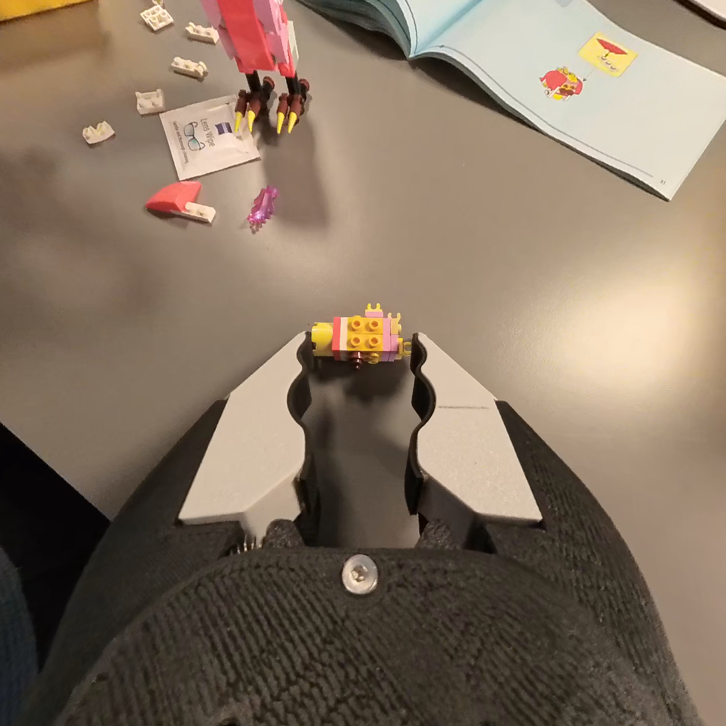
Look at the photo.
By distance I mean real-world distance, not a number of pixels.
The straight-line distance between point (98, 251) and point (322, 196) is 12.9 cm.
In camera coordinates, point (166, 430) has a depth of 14.2 cm.
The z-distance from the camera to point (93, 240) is 17.1 cm.
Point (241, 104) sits 18.5 cm from the camera.
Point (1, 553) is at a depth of 17.1 cm.
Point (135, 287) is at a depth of 16.3 cm.
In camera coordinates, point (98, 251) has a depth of 16.9 cm.
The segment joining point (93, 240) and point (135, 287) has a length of 4.2 cm.
